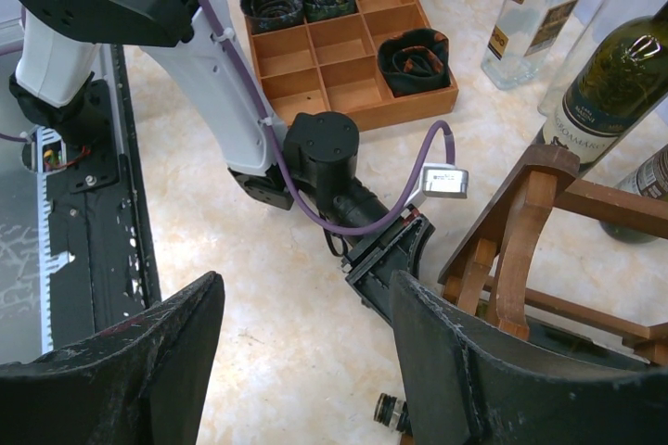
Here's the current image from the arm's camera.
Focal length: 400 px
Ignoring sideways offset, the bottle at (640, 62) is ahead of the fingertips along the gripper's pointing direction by 9.7in.
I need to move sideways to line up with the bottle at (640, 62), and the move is 11.1in right.
